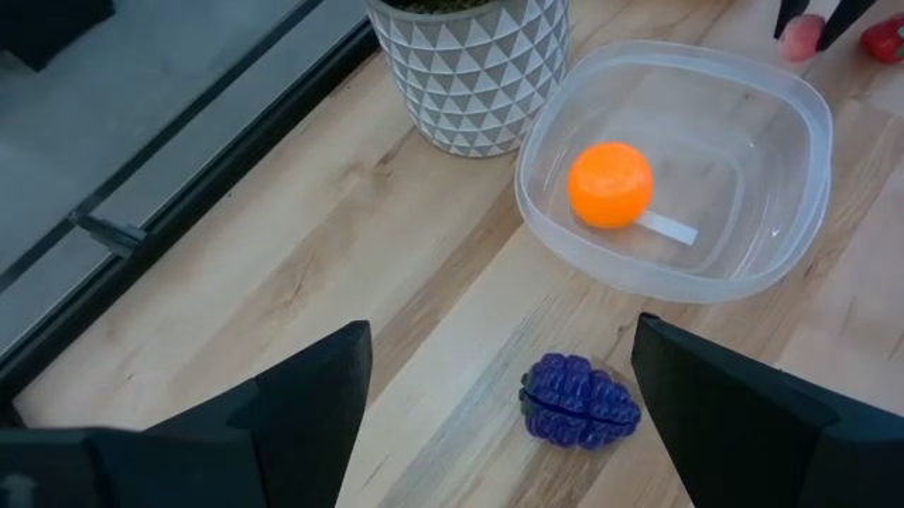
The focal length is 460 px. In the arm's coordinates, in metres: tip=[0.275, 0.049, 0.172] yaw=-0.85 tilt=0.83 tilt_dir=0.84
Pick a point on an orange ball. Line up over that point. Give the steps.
Orange ball: pixel (609, 182)
Going straight down, the gripper lands at: (514, 431)
Offset right in the picture ≈ 0.066 m
Offset up in the picture ≈ 0.134 m
Picture right, in the arm's axes = (cos(yaw), sin(yaw)) = (cos(-0.85), sin(-0.85)) = (0.660, -0.751)
Picture up, in the arm's axes = (-sin(yaw), cos(yaw)) = (0.751, 0.660)
Move = offset right × picture right + offset up × picture up = 0.066 × (0.660, -0.751) + 0.134 × (0.751, 0.660) = (0.144, 0.039) m
Target = tip + move = (0.275, 0.049) + (0.144, 0.039) = (0.419, 0.088) m
Length of the move = √(0.144² + 0.039²) = 0.149 m
Lined up before the move (within 0.02 m)? 0.149 ≥ 0.02, so no
